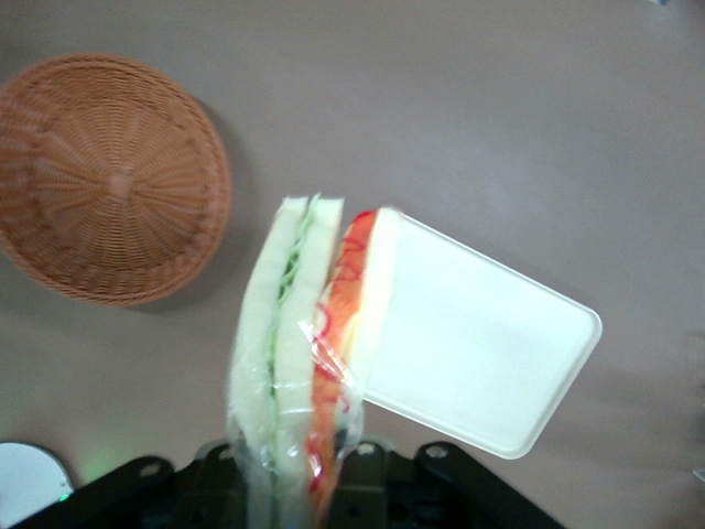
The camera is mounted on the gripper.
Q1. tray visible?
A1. Yes

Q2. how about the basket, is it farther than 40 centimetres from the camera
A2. Yes

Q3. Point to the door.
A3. I don't see the door anywhere in the frame.

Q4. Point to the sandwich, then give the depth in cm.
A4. column 303, row 353, 11 centimetres

